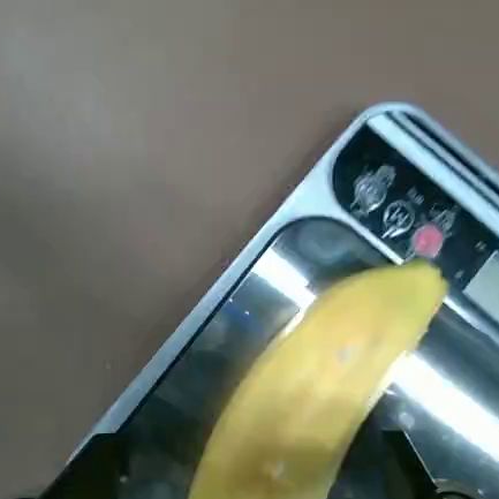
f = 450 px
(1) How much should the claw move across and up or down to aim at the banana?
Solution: right by 0.011 m; up by 0.009 m
